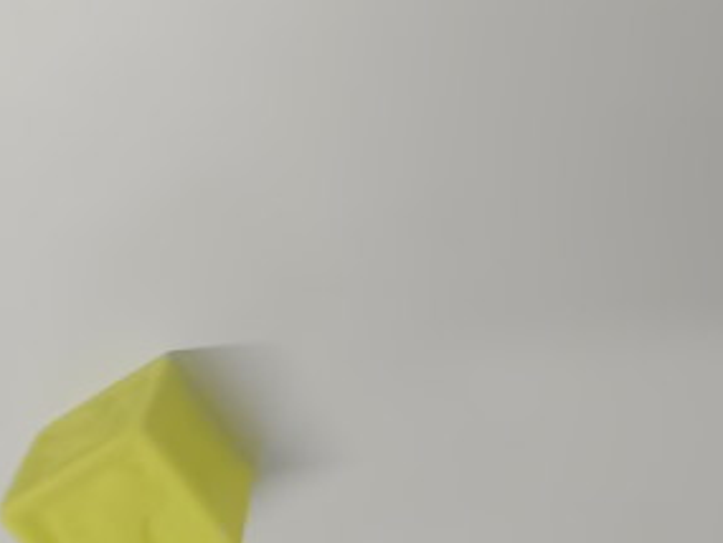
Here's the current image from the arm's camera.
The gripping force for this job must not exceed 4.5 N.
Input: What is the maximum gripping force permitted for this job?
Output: The maximum permitted gripping force is 4.5 N.
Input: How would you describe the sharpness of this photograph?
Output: Soft and somewhat blurry
Input: How far back from the lens is the plain pale grey table at (627, 77)? Round it.
Output: 41 centimeters
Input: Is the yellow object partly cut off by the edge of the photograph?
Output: Yes, the yellow object is partly cut off by the edge of the photograph.
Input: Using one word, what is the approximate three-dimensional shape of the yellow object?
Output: Cube
Input: Could you estimate how far the spot at (290, 384) is from the camera? Round it.
Output: 45 centimeters
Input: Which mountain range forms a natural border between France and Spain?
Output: The Pyrenees
